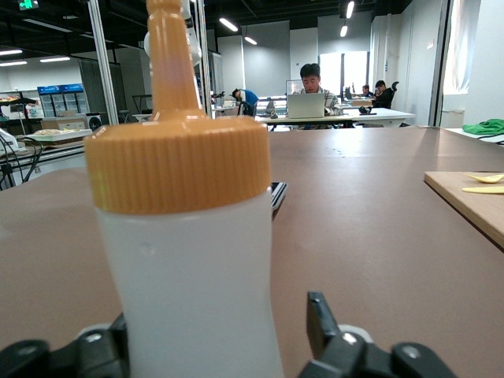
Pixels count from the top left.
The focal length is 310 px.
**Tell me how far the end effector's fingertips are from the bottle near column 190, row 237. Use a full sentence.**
Right now, the bottle near column 190, row 237 is 9.5 cm from the gripper tips.

